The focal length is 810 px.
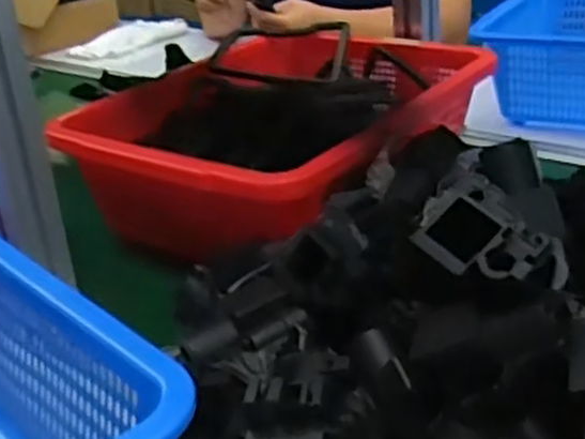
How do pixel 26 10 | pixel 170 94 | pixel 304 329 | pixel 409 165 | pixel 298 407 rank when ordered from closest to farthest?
1. pixel 298 407
2. pixel 304 329
3. pixel 409 165
4. pixel 170 94
5. pixel 26 10

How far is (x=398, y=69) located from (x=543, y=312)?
589 millimetres

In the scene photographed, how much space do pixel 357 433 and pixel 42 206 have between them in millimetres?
319

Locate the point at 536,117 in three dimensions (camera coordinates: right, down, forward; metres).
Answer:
(0.289, -0.121, 0.974)

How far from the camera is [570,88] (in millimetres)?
931

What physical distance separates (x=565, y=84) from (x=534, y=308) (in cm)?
62.1

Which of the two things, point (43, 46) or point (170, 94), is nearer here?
point (170, 94)

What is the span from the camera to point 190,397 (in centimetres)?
37.8

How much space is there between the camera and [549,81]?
0.937 metres

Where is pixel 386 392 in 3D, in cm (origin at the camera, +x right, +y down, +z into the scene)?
(4.7, 8.7, 41.2)

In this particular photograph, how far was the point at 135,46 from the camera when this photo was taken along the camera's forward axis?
1528 millimetres

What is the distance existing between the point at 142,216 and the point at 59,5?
925mm

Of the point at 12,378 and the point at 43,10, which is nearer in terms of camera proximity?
the point at 12,378

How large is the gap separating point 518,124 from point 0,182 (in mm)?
649

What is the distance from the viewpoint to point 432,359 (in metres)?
0.395

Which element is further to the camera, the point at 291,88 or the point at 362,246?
the point at 291,88

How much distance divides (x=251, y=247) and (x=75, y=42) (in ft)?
3.658

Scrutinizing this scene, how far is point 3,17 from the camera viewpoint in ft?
1.778

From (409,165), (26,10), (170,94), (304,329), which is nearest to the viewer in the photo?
(304,329)

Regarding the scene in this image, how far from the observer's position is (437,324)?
0.412 m

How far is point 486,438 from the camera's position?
0.388 meters

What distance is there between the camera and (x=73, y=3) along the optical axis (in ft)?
5.108

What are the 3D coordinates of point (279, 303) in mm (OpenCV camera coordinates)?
(-8, 51, 491)
